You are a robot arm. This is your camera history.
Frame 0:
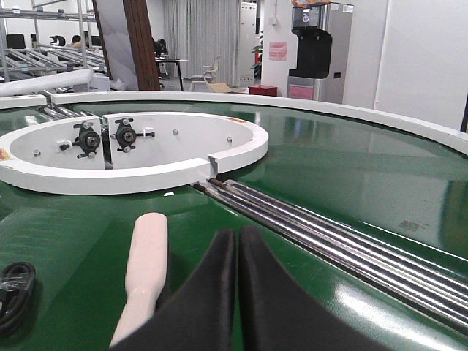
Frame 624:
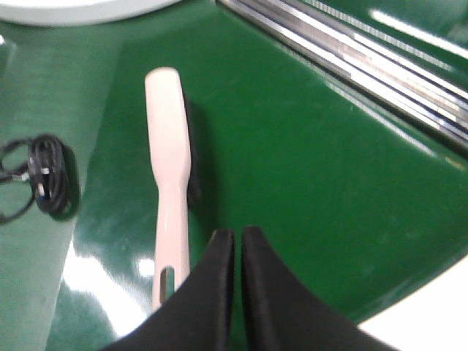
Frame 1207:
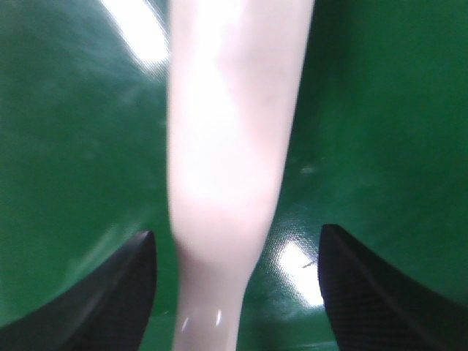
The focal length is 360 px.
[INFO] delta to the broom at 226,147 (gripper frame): Left: 0 cm, up: 4 cm, forward: 1 cm.
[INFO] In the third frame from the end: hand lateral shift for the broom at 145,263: Left: 8 cm.
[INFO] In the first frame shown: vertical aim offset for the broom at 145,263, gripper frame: Down: 14 cm.
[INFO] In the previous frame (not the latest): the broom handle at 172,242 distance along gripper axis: 12 cm.
